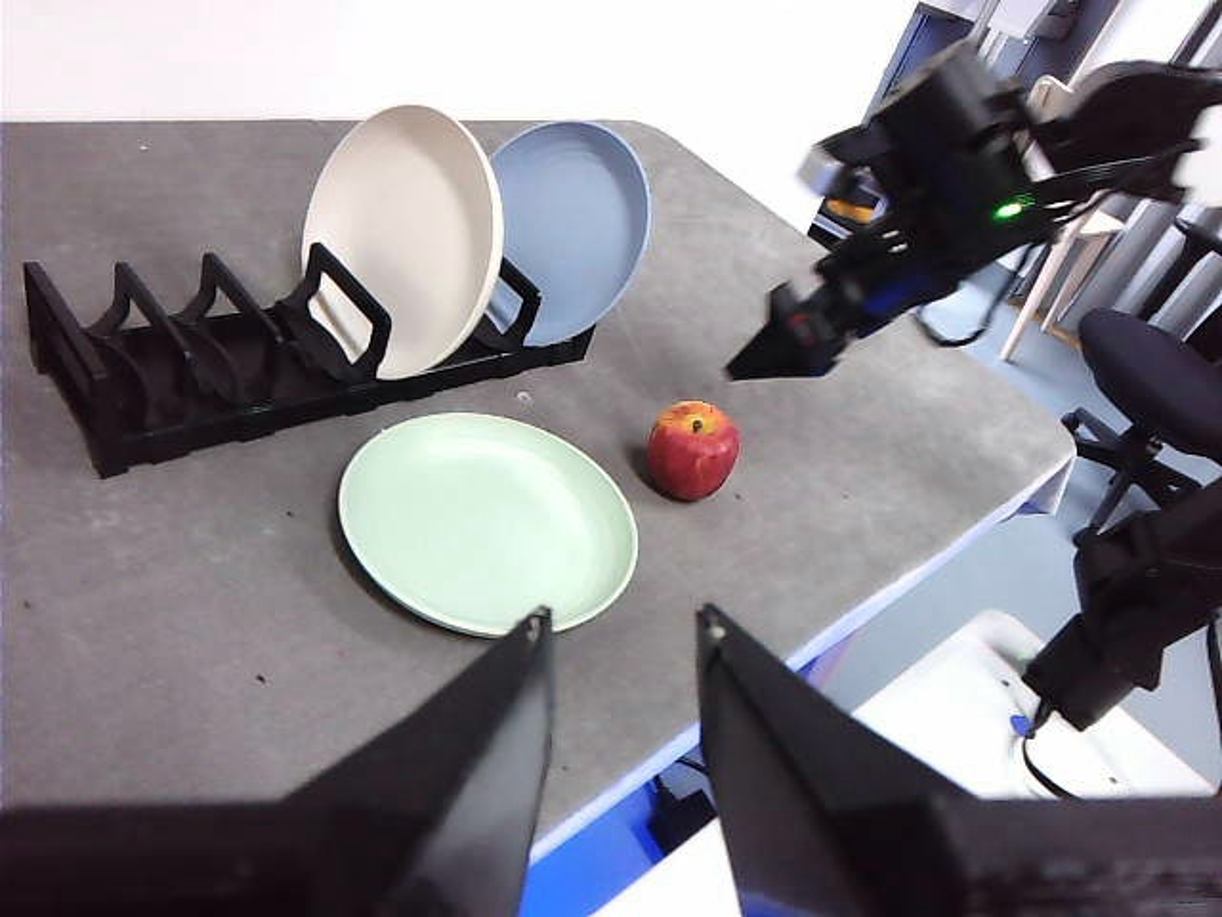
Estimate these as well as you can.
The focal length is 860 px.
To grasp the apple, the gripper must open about 6.7 cm.
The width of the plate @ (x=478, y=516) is 19.7 cm.
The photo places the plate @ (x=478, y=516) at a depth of 59.3 cm.
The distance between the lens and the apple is 64.7 cm.
